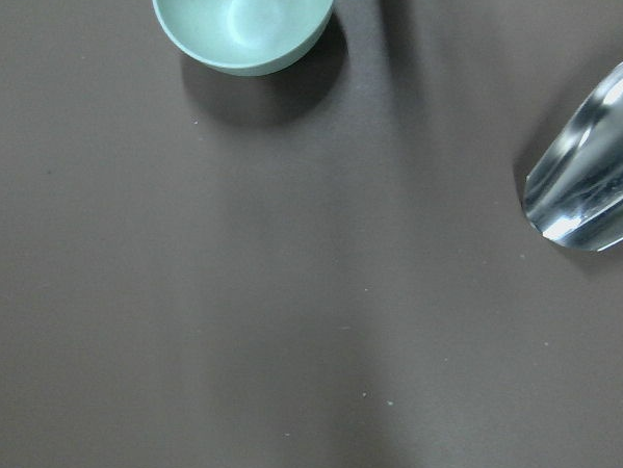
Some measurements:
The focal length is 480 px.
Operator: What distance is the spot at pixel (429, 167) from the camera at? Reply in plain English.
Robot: The depth of the spot at pixel (429, 167) is 34.8 cm.
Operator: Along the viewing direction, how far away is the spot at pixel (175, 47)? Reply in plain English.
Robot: The camera depth at the spot at pixel (175, 47) is 38.6 cm.
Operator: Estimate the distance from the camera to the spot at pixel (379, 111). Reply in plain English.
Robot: The camera sees the spot at pixel (379, 111) at a depth of 35.6 cm.
